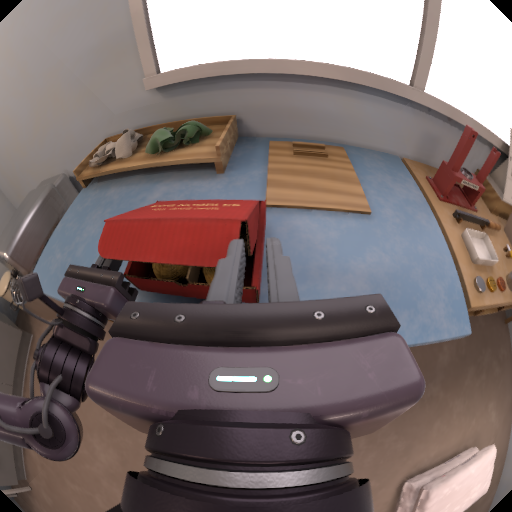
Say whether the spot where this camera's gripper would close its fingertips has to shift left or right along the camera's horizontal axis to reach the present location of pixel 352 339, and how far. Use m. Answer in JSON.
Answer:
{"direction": "right", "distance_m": 0.032}

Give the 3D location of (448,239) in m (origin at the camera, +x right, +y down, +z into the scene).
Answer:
(0.503, -0.043, 0.381)

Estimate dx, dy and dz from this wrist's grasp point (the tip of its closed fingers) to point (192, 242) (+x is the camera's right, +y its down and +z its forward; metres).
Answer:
(-0.064, -0.009, 0.041)

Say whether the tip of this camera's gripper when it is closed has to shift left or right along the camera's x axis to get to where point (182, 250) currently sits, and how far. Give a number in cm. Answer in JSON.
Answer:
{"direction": "left", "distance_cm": 7.4}

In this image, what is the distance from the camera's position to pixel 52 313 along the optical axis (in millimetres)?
694

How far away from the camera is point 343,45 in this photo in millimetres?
317

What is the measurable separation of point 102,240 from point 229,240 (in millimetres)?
169

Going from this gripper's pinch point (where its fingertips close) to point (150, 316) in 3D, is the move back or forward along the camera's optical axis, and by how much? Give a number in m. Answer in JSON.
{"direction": "back", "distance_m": 0.092}

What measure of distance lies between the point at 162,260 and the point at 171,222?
0.044 metres

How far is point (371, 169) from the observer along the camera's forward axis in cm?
51.8

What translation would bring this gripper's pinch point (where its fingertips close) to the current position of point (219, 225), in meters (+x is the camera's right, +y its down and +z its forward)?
(-0.037, -0.026, 0.046)

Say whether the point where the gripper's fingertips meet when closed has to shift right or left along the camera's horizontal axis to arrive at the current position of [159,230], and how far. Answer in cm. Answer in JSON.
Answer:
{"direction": "left", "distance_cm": 10.6}

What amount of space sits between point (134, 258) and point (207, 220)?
9.2cm

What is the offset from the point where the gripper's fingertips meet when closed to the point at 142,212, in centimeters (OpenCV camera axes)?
(-15.9, -5.6, 9.6)

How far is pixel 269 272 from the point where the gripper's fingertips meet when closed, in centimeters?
4.9

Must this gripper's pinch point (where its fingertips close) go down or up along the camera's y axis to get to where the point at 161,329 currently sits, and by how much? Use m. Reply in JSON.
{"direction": "down", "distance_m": 0.031}

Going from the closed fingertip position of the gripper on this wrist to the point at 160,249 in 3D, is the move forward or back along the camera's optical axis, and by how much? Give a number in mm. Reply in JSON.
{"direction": "forward", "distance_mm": 41}

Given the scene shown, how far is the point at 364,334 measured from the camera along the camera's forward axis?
60mm

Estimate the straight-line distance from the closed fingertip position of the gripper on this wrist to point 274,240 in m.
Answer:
0.019

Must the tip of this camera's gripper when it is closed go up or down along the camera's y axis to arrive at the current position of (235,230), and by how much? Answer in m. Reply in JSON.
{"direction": "up", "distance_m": 0.020}
